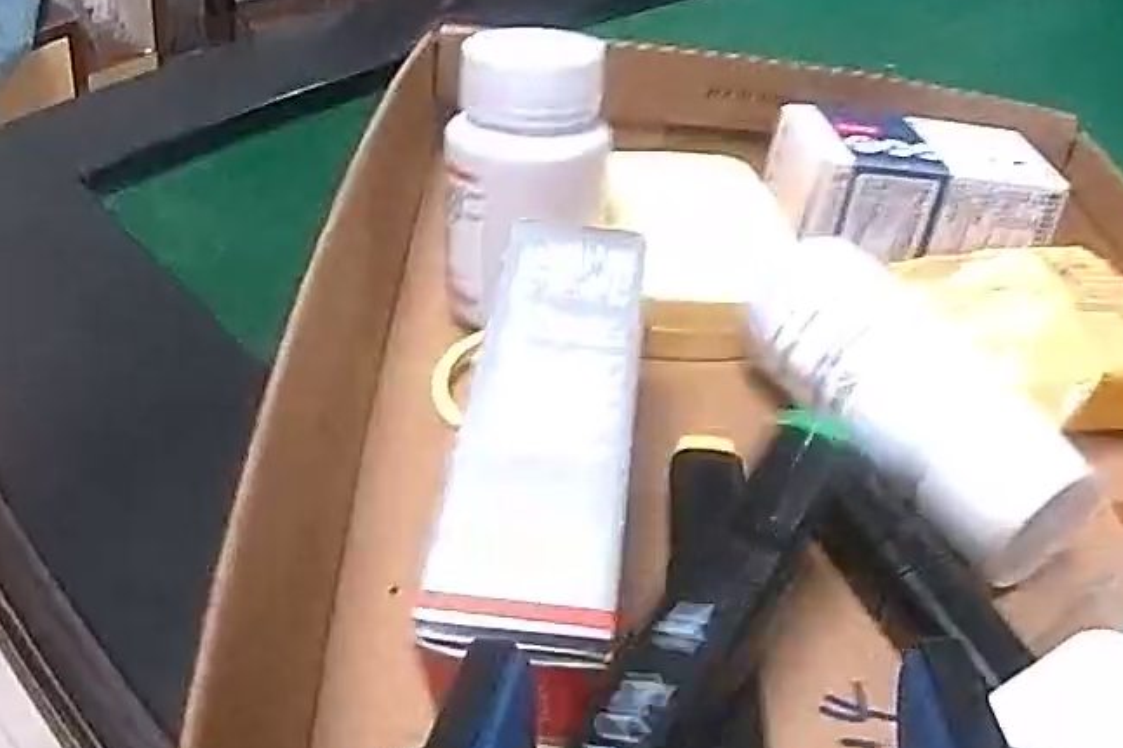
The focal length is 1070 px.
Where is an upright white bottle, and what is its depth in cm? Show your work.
Pixel: (529, 164)
Edge pixels: (445, 177), (604, 177)
Apparent size = 604 - 445 = 159 px
True size ~ 3.3 cm
Depth = focal length * true size / apparent size = 1070 * 3.3 / 159 = 22.2 cm
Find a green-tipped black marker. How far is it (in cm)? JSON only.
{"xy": [685, 661], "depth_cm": 14.5}
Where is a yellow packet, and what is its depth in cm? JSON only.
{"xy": [1083, 327], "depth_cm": 23.4}
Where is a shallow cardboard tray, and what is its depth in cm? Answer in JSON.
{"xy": [301, 435], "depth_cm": 16.6}
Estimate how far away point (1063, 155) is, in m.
0.321
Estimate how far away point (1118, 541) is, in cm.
22.1
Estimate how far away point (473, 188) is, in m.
0.211
